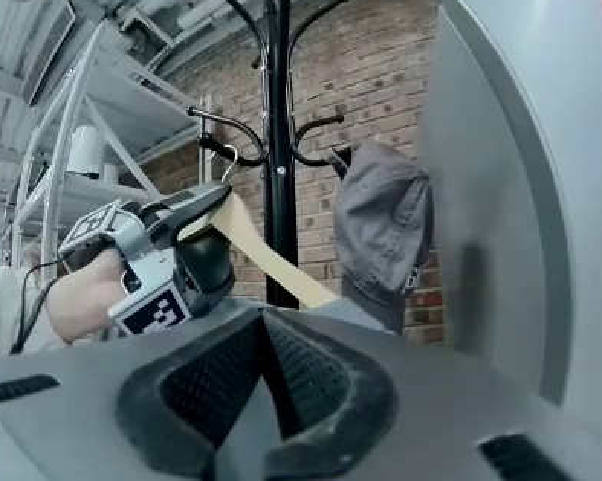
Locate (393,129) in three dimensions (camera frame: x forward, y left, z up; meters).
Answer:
(0.733, -0.333, 0.373)

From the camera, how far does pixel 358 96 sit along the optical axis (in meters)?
0.770

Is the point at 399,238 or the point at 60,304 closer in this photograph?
the point at 60,304

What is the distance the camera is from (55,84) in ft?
3.116

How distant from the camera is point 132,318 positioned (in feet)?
0.450

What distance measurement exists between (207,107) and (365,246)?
3.483 feet

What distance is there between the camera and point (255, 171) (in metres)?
0.926

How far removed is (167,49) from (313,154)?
122.2 centimetres

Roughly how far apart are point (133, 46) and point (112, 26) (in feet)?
0.660

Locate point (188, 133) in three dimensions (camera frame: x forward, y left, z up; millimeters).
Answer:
(973, 551, 525)

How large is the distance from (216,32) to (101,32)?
948mm

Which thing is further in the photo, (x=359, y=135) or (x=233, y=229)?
(x=359, y=135)

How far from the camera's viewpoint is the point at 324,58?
812 mm

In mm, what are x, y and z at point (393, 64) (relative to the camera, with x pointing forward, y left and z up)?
(717, -382, 646)

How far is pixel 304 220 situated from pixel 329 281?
23.5 cm

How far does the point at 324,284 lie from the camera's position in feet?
2.724

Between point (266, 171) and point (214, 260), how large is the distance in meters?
0.168

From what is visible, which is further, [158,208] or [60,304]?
[158,208]

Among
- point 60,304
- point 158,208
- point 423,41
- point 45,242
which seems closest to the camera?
point 60,304

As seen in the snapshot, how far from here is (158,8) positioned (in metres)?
0.708

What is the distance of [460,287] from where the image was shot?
500 mm

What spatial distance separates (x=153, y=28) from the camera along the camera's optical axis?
0.800 m

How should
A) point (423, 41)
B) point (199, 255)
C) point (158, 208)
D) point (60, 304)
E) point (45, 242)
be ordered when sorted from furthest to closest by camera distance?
point (423, 41), point (45, 242), point (199, 255), point (158, 208), point (60, 304)
